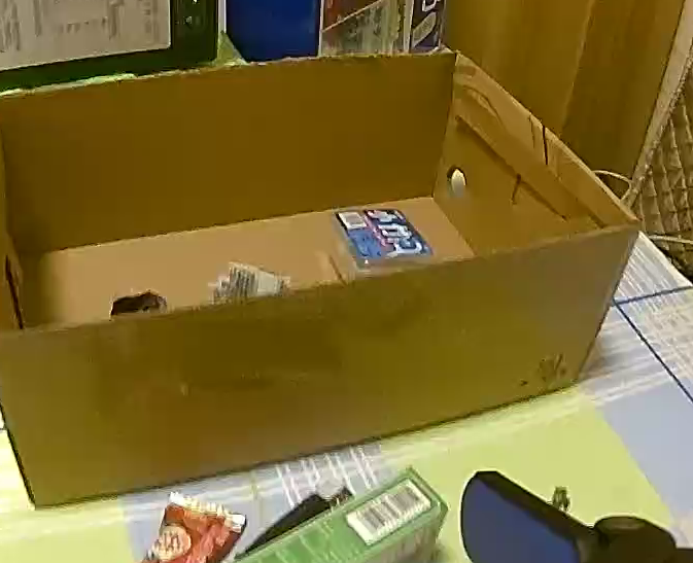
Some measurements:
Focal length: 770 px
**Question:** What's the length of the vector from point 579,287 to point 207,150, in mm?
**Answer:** Just about 259 mm.

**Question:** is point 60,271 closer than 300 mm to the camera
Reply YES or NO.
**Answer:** NO

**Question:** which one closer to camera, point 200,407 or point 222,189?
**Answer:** Point 200,407, by the look of it.

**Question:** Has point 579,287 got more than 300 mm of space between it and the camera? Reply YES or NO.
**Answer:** YES

